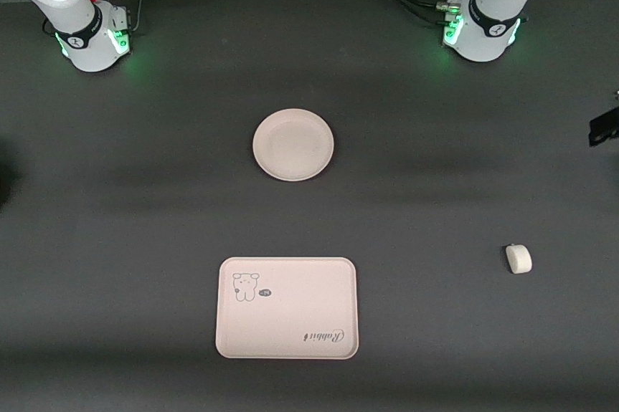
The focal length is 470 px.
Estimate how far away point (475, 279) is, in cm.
102.7
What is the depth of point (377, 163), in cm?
113.6
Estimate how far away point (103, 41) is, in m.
1.209
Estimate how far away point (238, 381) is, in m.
0.982
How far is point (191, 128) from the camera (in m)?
1.195
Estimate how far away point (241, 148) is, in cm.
116.8
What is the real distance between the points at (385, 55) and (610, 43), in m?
0.591
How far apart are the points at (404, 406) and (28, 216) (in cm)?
95.5
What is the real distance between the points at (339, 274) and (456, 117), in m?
0.502
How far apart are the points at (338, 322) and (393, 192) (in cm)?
33.3
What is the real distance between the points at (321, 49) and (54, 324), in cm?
94.1
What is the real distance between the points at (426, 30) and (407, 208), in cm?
52.1
